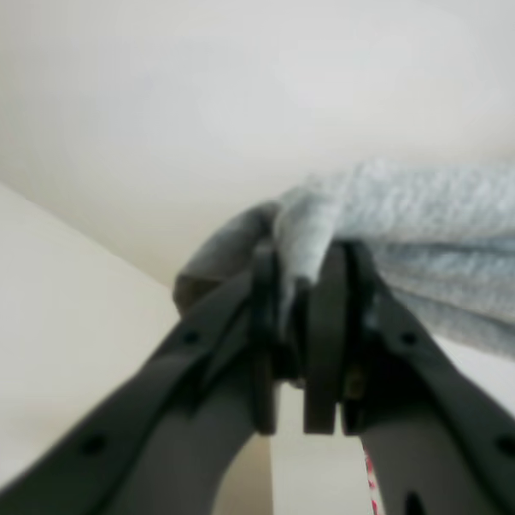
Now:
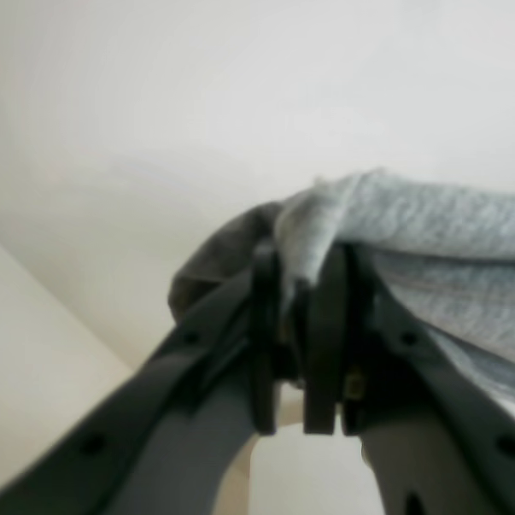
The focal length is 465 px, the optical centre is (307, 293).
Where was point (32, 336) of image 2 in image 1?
[9, 240]
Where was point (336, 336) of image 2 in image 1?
on the gripper
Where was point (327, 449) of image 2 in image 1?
hidden
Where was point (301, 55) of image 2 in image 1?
out of view
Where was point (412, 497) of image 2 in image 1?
on the gripper
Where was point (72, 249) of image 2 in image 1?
[18, 137]
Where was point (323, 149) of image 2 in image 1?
out of view
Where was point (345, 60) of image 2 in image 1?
out of view
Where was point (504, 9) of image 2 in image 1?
out of view
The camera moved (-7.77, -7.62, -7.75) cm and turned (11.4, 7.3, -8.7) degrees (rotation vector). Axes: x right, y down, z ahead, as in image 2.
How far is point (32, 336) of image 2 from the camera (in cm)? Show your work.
Match in image 1: (9, 240)
Lens distortion: small
With the camera's turn undone = (9, 240) rotated by (-11.4, -7.3, 8.7) degrees = (-72, 279)
Parallax in x = -72 - 32 = -104 px
Pixels from centre = -72 - 307 = -379 px
Depth = (focal length · move right - pixels from centre · move ahead) / parallax = (465 · (-7.77) - (-379) · (-7.75)) / (-104) = (-3613.05 - 2937.25) / (-104) = -6550.3 / (-104) = 63.0 cm
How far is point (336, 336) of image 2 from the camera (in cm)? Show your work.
Match in image 1: it moves with the camera, so can't triangulate
Depth ≈ 9.4 cm
